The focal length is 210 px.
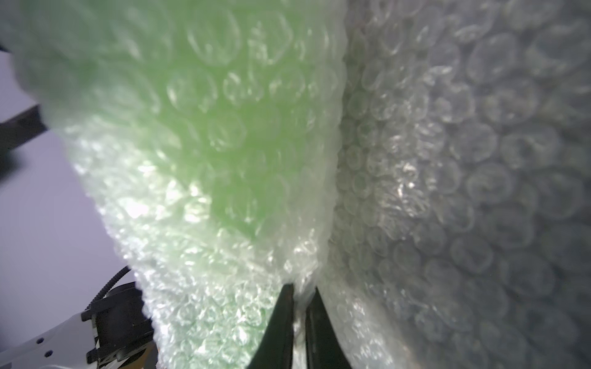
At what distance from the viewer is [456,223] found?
0.212 feet

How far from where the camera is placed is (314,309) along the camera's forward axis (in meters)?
0.08

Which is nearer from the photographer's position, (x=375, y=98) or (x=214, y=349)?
(x=375, y=98)

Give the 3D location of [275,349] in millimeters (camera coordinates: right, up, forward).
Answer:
(-7, -49, 64)

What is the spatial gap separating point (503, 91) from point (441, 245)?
0.05m

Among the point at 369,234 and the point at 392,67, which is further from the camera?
the point at 369,234

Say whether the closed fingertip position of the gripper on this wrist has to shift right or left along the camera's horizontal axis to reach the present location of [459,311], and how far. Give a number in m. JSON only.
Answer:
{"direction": "right", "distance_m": 0.056}

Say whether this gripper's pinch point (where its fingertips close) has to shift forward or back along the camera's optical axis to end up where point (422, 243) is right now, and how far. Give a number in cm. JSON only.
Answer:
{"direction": "back", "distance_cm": 2.0}

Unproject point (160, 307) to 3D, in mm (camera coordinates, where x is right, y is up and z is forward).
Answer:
(-83, -73, 126)

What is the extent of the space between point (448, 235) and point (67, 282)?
790mm

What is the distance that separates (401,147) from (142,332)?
38.7 cm

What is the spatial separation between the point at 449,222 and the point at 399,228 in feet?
0.06

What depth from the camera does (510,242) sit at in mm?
57

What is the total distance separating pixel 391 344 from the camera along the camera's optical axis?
9.5cm

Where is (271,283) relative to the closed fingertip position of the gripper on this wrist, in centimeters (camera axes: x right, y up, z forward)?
(-1.3, 0.3, 0.8)

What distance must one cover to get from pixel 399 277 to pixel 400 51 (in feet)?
0.26

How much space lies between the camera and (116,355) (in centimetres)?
26.5

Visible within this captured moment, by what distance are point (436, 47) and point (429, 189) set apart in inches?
1.50

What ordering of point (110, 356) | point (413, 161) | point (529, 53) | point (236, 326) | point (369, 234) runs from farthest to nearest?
point (110, 356), point (236, 326), point (369, 234), point (413, 161), point (529, 53)

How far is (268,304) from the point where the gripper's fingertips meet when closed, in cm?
2.2

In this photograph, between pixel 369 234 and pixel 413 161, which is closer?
pixel 413 161

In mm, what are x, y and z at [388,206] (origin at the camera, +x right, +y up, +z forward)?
(36, -10, 80)

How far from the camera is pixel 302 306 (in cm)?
8.4

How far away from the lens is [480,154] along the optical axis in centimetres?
5.5

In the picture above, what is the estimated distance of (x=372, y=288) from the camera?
0.10m

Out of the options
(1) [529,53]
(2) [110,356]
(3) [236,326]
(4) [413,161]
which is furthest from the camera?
(2) [110,356]

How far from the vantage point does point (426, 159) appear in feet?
0.21
